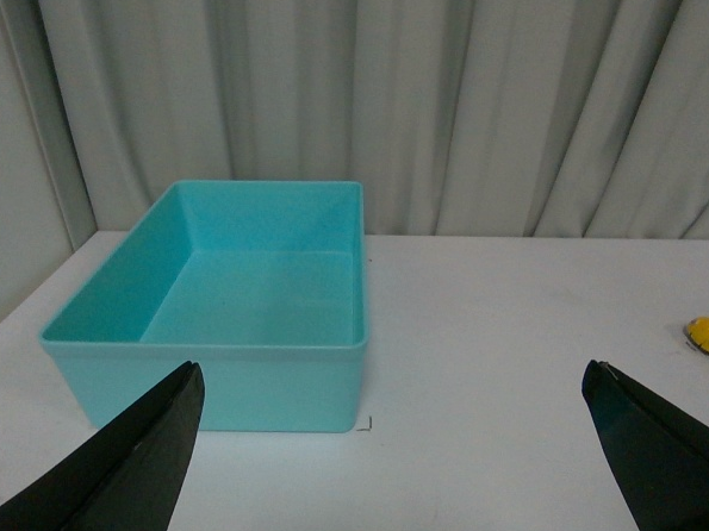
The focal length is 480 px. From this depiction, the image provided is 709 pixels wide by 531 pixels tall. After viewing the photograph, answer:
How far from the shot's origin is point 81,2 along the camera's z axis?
50.3 cm

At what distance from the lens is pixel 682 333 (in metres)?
0.531

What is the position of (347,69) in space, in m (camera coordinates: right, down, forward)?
(-0.009, -0.233, 0.563)

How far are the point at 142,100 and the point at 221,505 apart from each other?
0.473 meters

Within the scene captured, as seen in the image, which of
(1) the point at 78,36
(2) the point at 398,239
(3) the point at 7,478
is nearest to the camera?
(3) the point at 7,478

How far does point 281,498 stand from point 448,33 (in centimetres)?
49.9

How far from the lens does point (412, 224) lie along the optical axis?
26.02 inches

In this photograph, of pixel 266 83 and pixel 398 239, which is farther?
pixel 398 239

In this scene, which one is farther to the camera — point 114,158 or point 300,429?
point 114,158

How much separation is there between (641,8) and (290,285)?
49.9 cm

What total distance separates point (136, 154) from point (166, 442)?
0.601m

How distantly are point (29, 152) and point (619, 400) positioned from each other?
0.638 metres

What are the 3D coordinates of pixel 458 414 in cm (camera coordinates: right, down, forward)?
(9.1, 13.1, 41.8)

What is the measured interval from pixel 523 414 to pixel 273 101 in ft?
1.446

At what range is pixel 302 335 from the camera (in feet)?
1.635

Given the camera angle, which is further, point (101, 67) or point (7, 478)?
point (101, 67)

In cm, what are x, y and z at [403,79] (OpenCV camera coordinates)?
(5.7, -21.8, 55.6)

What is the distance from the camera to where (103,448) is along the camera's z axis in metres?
0.072

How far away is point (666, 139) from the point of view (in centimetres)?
59.7

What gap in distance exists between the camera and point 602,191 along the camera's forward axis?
2.133 feet

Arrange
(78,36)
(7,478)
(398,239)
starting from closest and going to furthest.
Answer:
(7,478) < (78,36) < (398,239)

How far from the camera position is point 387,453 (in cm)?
38.2

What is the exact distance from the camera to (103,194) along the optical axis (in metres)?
0.628
